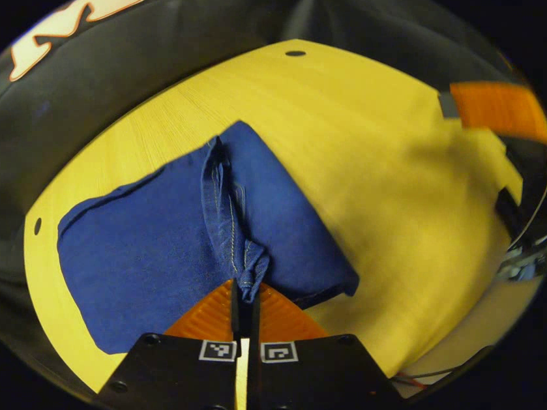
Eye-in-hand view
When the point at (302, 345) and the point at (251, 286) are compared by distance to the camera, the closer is the point at (302, 345).
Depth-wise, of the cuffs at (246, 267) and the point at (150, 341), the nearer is the point at (150, 341).
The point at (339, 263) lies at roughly 15 centimetres from the camera.
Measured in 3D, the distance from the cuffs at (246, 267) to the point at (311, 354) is 9 centimetres.
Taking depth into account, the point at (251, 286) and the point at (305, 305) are 5 centimetres apart.
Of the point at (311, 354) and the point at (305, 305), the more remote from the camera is the point at (305, 305).
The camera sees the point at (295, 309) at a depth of 10 centimetres.
